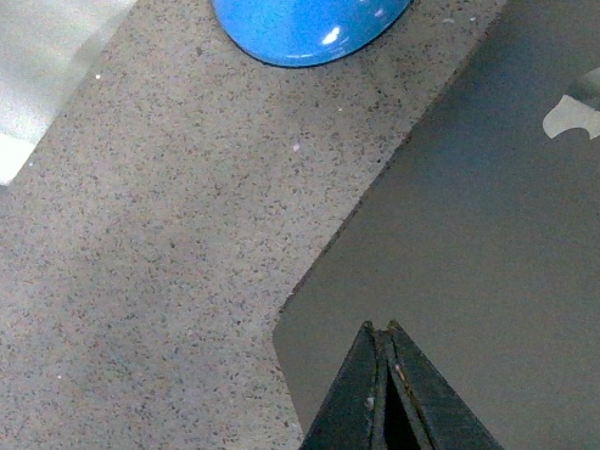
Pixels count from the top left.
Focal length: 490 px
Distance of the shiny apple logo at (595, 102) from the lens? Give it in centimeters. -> 21.6 centimeters
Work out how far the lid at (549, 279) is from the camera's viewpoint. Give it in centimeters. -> 20.5 centimeters
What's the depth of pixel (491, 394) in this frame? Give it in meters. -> 0.204 meters
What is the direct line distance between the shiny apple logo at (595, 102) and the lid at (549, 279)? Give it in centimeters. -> 8.5 centimeters
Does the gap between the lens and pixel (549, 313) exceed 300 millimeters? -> no
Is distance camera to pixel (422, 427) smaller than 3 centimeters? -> no
